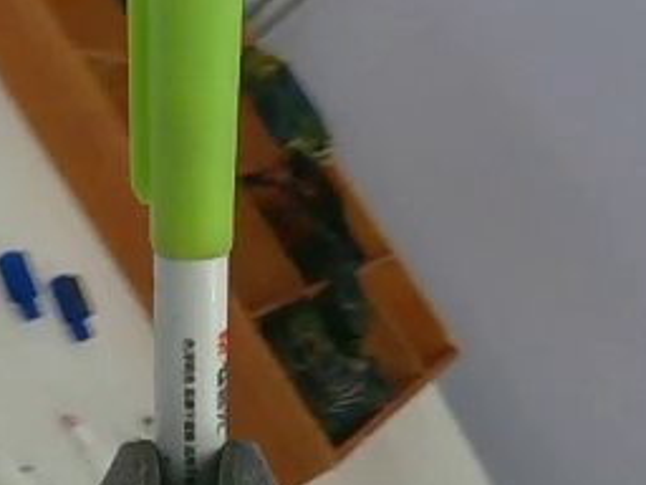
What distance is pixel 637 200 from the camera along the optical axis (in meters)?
0.801

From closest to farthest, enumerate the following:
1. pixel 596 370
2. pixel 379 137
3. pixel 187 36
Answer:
pixel 187 36, pixel 596 370, pixel 379 137

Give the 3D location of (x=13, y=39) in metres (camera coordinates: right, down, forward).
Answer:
(-0.169, -0.111, 0.533)

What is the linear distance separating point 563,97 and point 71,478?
56.0cm

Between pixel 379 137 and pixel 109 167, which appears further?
pixel 379 137

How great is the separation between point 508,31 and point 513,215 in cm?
15.2

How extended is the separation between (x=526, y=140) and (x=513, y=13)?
10.5cm

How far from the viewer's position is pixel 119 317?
50.5cm

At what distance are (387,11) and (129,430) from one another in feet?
1.806

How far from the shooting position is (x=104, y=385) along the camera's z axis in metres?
0.463

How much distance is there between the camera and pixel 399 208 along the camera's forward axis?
89.0cm

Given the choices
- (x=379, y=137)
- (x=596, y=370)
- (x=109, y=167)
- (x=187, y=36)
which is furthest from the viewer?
(x=379, y=137)

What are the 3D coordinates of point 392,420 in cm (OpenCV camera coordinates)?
(4.8, 12.6, 69.8)

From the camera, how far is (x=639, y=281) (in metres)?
0.796

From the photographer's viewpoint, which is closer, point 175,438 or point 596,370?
point 175,438

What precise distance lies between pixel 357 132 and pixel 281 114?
213 mm

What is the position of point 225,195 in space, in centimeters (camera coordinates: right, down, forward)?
(-1.3, -0.6, 12.9)

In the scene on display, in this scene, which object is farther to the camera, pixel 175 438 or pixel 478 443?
pixel 478 443

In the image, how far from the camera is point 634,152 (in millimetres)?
804

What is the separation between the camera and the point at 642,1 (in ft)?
2.648

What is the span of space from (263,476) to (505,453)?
744 mm

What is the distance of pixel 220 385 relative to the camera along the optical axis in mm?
135

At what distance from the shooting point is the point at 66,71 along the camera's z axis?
0.524 meters
